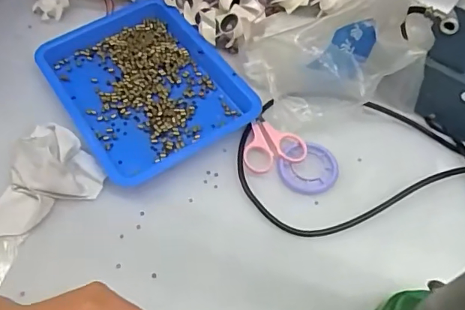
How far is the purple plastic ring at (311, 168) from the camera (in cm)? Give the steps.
Edges: (277, 168), (338, 168)
Physical size ≈ 6.0 cm
Apparent size = 338 − 277 = 61 px
Focal length ≈ 470 px
Distance = focal length × physical size / apparent size = 470 × 6.0 / 61 = 46.2 cm
